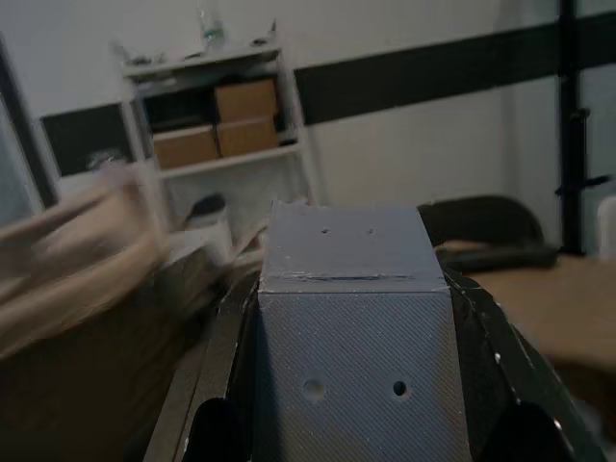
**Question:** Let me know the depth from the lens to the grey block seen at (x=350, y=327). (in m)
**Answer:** approx. 0.08 m

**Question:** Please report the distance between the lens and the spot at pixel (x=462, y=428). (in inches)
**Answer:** approx. 3 in

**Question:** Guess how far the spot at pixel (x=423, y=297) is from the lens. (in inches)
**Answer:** approx. 3 in

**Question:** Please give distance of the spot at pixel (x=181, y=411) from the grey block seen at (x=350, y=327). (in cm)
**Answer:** approx. 4 cm

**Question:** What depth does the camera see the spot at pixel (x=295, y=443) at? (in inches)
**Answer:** approx. 3 in

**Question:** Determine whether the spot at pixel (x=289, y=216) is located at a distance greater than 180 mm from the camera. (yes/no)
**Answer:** no

